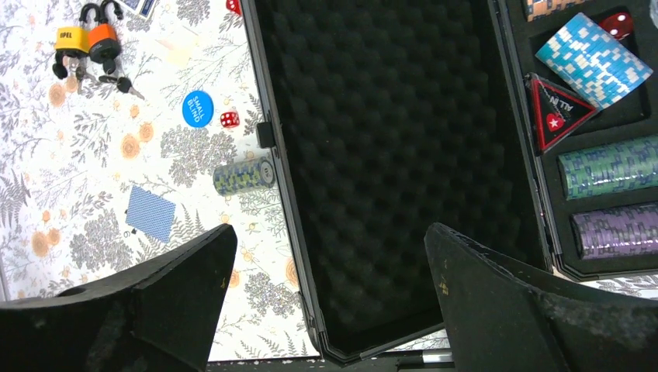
To line the gripper up with the red die at pixel (229, 118), it needs to move 13.0 cm left.
I need to move sideways to line up with the black foam-lined case at pixel (398, 136), and the move is 5.5 cm right.
The axial distance from the jaws to the black foam-lined case at pixel (398, 136) is 12.9 cm.
